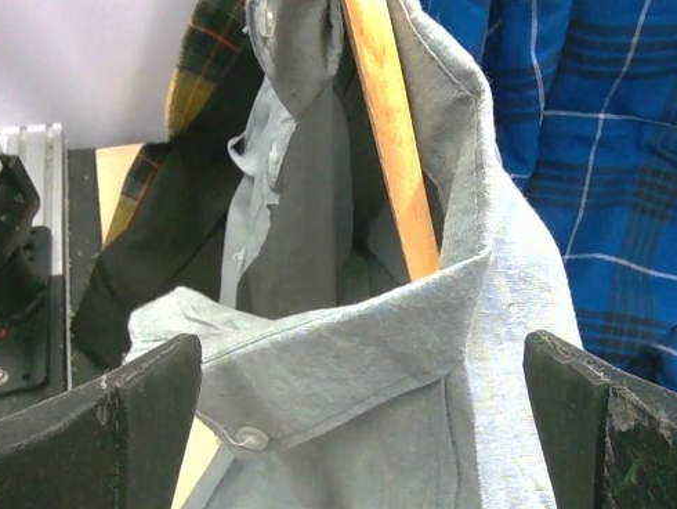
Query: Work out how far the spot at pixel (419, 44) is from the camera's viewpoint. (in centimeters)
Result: 15.4
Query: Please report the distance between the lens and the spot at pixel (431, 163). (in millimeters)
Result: 167
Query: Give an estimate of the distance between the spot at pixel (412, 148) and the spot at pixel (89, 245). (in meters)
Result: 0.523
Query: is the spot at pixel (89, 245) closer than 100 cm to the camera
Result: yes
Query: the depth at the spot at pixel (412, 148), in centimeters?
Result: 16.1
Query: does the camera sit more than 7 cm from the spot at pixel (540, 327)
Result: yes
